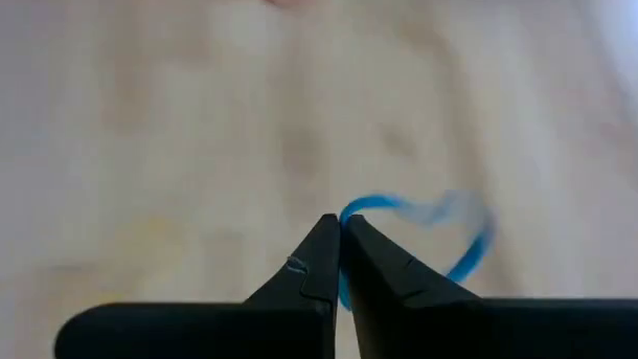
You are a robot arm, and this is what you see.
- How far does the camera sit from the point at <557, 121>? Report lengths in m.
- In camera coordinates, the point at <557, 121> has a depth of 0.216 meters.
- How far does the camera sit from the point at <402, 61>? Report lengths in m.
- In camera coordinates, the point at <402, 61> has a depth of 0.235 meters.
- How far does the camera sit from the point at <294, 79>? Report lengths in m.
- In camera coordinates, the point at <294, 79> has a depth of 0.239 meters.
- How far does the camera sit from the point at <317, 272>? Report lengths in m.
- In camera coordinates, the point at <317, 272> has a depth of 0.069 meters.
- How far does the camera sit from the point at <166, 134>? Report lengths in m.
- In camera coordinates, the point at <166, 134> has a depth of 0.238 meters.
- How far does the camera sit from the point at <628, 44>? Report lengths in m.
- In camera coordinates, the point at <628, 44> has a depth of 0.223 meters.
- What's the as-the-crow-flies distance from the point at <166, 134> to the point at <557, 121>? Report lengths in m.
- The segment joining the point at <166, 134> and the point at <557, 121> has a length of 0.260 meters.
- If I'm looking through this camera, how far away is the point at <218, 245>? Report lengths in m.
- The point at <218, 245> has a depth from the camera of 0.218 meters.
